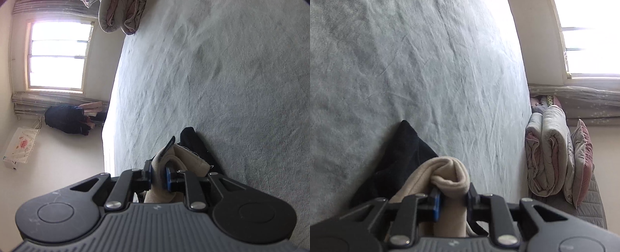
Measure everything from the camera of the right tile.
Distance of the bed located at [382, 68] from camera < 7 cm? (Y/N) N.
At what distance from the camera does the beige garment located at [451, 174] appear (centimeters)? Roughly 13.9 cm.
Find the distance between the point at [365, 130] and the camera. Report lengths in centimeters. Roughly 14.6 cm.
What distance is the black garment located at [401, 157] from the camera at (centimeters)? Roughly 16.6 cm.
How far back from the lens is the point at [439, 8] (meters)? Roughly 0.279 m.
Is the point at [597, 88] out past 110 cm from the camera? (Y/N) Y.
